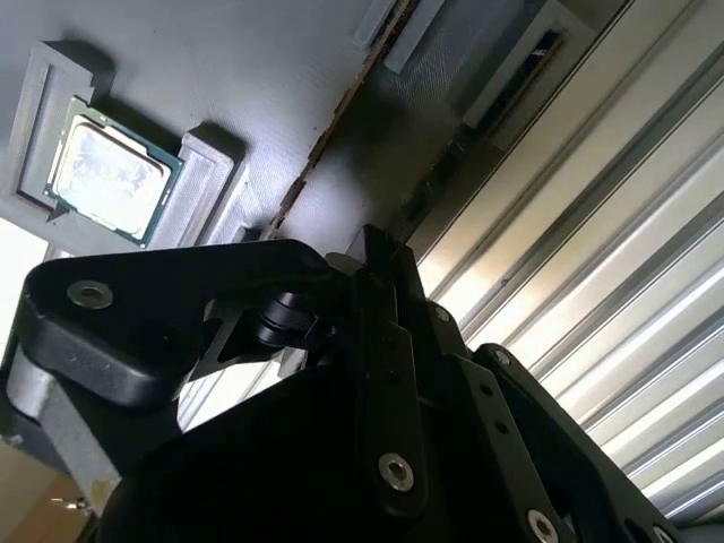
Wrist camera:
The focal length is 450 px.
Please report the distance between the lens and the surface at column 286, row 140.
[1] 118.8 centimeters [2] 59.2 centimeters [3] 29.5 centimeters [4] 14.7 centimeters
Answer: 4
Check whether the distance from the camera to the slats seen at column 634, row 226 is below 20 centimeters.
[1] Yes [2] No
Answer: 1
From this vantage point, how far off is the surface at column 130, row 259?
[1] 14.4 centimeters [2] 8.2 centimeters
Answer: 2
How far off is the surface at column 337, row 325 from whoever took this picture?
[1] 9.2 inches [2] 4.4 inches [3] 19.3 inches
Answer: 2
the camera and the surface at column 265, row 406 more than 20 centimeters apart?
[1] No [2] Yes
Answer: 1
